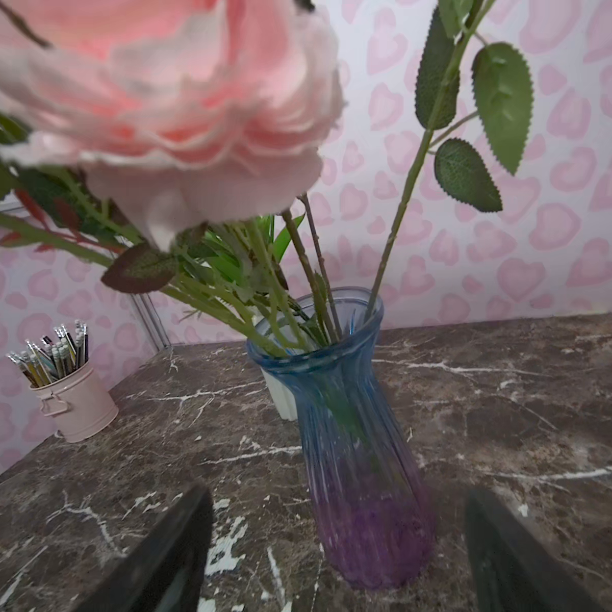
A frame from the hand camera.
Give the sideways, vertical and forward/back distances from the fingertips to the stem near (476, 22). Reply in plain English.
Move the gripper 0.06 meters right, 0.12 meters up and 0.12 meters forward.
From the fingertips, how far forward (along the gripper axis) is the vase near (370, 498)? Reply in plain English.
About 0.10 meters, forward only.
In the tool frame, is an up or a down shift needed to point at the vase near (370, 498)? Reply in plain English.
For pointing at the vase near (370, 498), the required vertical shift in the gripper frame is down.
